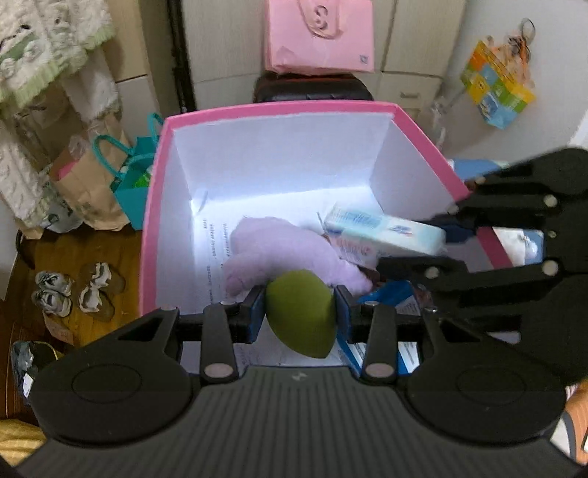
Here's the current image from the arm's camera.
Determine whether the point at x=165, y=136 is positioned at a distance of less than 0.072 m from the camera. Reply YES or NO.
NO
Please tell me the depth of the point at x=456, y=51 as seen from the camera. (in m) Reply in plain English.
From the lens, the point at x=456, y=51 is about 0.839 m away.
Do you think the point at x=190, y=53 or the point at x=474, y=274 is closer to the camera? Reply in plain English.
Between the point at x=474, y=274 and the point at x=190, y=53, the nearer to the camera turns out to be the point at x=474, y=274.
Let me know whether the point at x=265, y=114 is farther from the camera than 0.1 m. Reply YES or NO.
YES
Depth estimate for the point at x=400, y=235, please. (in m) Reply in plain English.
The distance between the lens and the point at x=400, y=235 is 0.149 m.
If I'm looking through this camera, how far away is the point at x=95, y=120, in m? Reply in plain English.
The point at x=95, y=120 has a depth from the camera of 0.699 m.
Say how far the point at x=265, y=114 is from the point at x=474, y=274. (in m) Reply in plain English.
The point at x=265, y=114 and the point at x=474, y=274 sit about 0.187 m from each other.
